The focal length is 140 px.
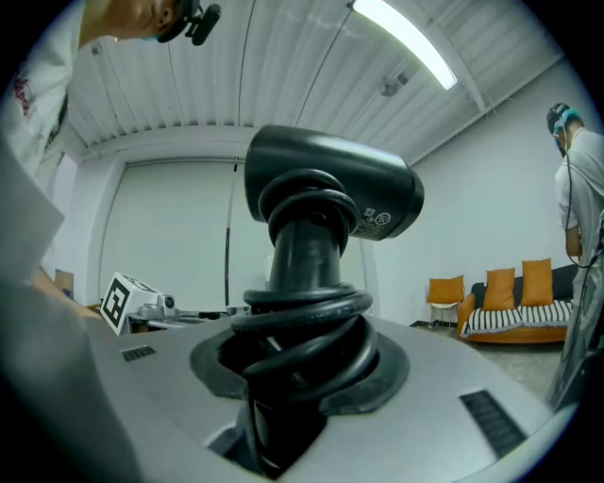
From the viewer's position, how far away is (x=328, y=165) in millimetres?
79

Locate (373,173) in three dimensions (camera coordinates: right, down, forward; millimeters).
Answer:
(47, -42, 80)

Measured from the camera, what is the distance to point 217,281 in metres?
1.317

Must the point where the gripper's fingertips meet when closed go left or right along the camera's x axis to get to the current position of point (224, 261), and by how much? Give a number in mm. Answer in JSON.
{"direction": "left", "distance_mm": 790}

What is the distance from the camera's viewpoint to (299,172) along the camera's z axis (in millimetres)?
76

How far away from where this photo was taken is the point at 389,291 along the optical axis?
5.558 ft

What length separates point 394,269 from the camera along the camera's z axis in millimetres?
1820

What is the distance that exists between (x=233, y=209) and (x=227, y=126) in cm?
115.8

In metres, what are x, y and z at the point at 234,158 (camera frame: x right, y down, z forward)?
(-0.884, -1.081, 1.690)

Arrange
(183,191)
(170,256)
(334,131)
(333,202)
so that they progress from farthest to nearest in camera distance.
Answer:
(334,131), (183,191), (170,256), (333,202)

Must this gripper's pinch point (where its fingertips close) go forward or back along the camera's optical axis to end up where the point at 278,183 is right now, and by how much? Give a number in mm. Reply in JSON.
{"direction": "back", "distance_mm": 28}

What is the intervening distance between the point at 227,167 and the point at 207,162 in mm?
312

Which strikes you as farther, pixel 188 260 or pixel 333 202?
pixel 188 260

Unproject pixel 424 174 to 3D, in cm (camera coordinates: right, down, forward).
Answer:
(212.0, -109.6, 183.7)

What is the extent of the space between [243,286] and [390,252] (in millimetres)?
1998

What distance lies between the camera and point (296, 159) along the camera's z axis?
78 millimetres

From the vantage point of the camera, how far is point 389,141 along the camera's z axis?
1.796 m

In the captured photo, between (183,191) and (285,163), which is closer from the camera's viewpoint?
(285,163)

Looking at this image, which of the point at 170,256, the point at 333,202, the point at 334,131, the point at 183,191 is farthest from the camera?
the point at 334,131

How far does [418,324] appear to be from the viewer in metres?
1.717

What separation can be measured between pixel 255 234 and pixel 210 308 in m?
0.927

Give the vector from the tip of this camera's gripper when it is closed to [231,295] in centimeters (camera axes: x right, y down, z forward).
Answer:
(-69.2, 53.9, 122.0)

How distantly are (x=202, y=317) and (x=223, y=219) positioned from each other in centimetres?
107.6

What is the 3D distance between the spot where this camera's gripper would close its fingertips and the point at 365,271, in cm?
203.8

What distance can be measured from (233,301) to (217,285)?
234 mm

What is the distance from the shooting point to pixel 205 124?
53.08 inches
